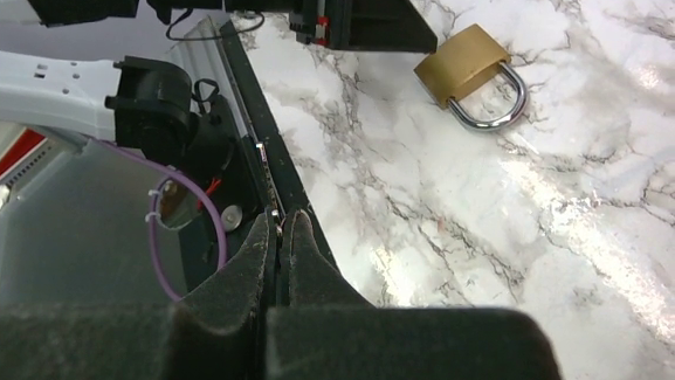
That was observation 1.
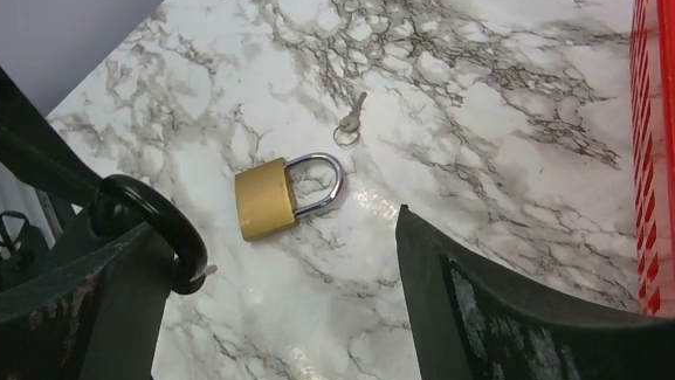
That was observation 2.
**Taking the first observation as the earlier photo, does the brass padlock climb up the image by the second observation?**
no

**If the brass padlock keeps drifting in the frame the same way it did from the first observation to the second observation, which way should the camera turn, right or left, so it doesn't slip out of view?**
left

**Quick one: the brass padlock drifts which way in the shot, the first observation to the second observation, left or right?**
left

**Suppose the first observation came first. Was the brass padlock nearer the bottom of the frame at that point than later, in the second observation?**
no

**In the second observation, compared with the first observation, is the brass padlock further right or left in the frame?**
left

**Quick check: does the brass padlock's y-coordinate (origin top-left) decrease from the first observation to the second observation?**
no

